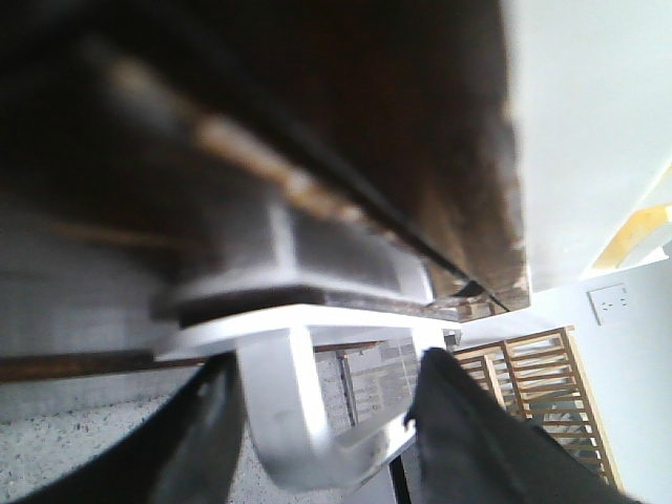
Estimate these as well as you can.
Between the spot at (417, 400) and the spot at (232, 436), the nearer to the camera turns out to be the spot at (232, 436).
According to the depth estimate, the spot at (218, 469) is 8.4 cm from the camera.
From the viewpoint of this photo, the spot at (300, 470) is 9.6 cm away.
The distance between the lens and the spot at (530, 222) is 10.0 cm.
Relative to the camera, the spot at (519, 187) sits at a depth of 7.6 cm.
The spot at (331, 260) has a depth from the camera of 8.2 cm.
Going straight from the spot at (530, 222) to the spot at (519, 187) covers 2.6 cm.
